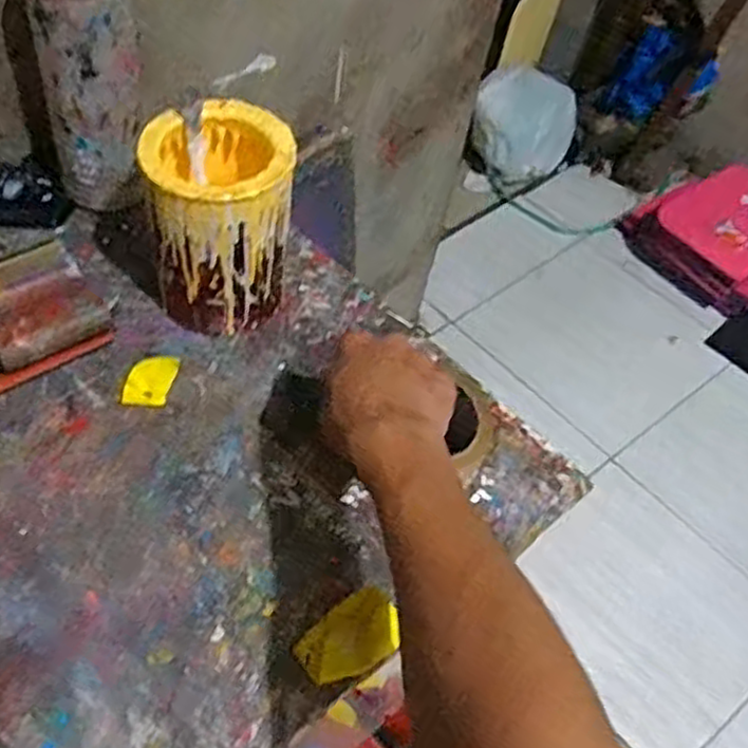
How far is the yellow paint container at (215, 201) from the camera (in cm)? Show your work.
Edge pixels: (215, 97), (215, 335)
Actual span ≈ 18.6 cm
Span in the image = 335 - 97 = 238 px
Focal length ≈ 750 px
Depth = focal length × actual span / span in the image = 750 × 18.6 / 238 = 58.6 cm
